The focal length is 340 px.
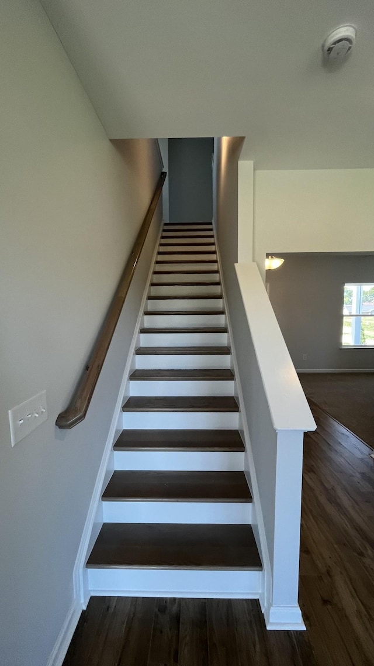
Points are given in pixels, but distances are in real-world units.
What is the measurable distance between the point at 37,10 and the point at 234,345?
6.89ft

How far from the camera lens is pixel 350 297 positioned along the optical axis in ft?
21.9

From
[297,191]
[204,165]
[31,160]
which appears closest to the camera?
[31,160]

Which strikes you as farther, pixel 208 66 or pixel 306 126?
pixel 306 126

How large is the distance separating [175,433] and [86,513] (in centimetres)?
72

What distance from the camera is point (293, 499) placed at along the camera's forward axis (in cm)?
135

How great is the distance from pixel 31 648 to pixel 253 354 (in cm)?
143

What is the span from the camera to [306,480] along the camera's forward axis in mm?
2648

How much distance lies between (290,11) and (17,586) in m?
2.01

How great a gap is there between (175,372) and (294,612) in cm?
156

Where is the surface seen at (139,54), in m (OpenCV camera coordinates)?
(-0.18, -1.07, 1.29)

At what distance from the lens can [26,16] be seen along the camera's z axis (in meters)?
1.06

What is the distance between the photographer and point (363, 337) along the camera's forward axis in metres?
6.77

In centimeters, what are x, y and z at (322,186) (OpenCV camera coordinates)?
(95, -102, 236)

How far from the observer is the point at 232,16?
3.69 feet

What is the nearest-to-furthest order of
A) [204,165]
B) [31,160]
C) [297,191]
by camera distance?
[31,160]
[297,191]
[204,165]

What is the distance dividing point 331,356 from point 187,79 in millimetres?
6219

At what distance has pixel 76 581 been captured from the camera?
57.7 inches

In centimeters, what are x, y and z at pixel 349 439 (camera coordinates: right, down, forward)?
(168, 110, 348)

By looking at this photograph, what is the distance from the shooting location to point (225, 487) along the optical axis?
72.7 inches

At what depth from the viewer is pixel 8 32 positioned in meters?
0.97

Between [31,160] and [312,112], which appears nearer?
[31,160]
